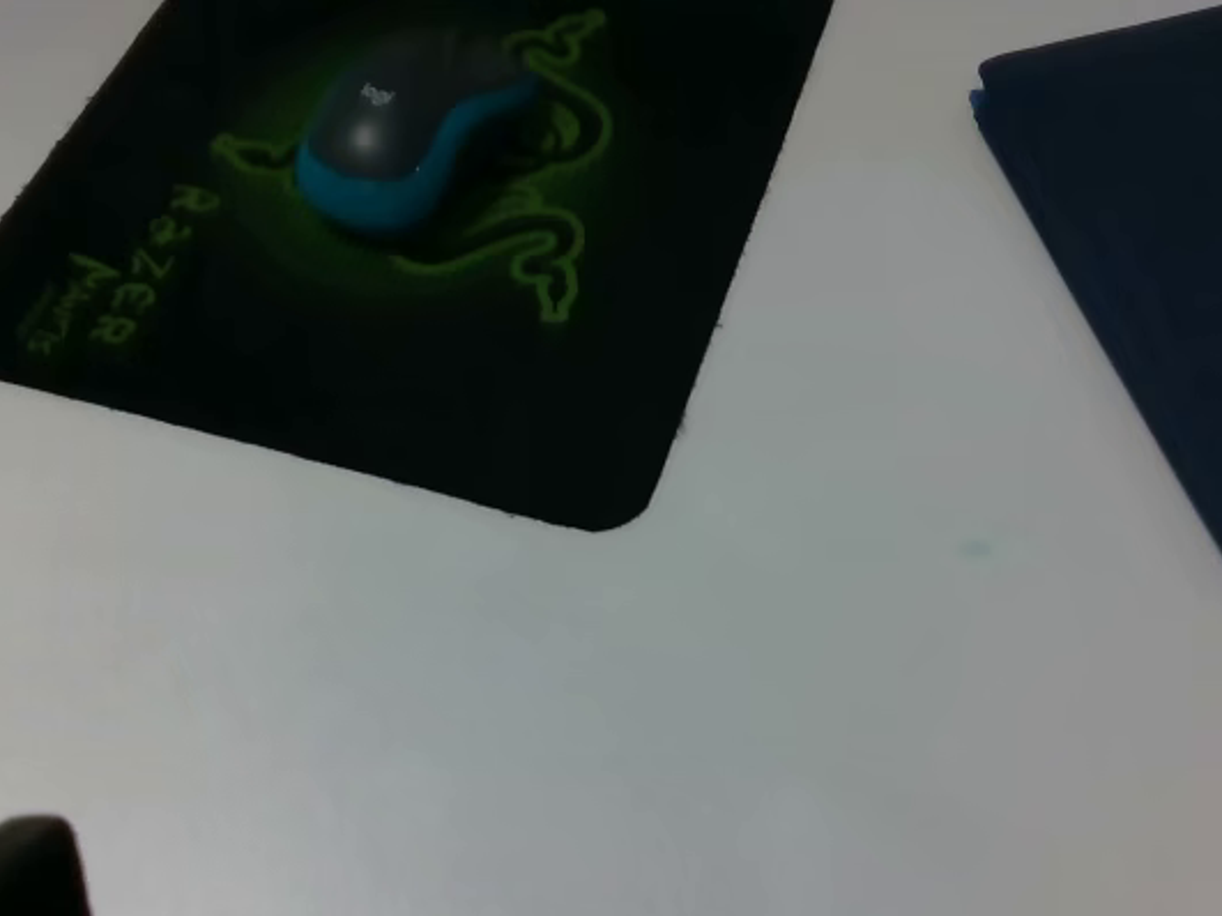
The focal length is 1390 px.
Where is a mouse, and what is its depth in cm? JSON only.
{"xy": [422, 100], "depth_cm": 45.4}
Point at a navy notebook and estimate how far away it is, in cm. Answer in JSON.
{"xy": [1167, 153], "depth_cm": 46.0}
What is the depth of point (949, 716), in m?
0.375
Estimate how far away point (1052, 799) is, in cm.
36.2
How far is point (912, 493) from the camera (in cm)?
41.1
